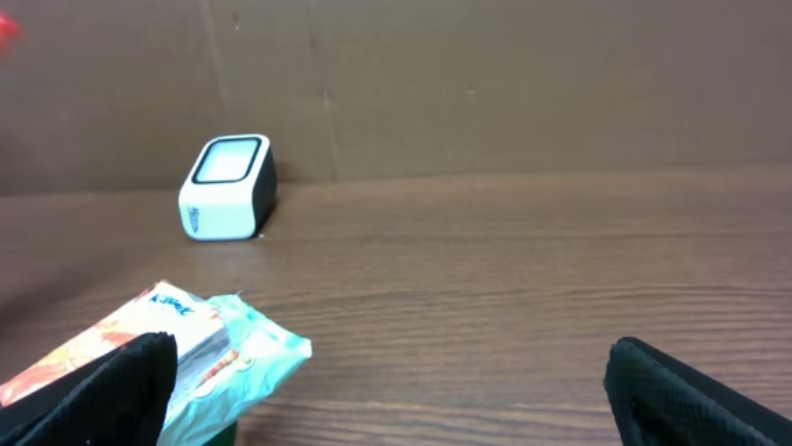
- depth reading for the soft green packet: 0.205 meters
- the soft green packet L/R: left
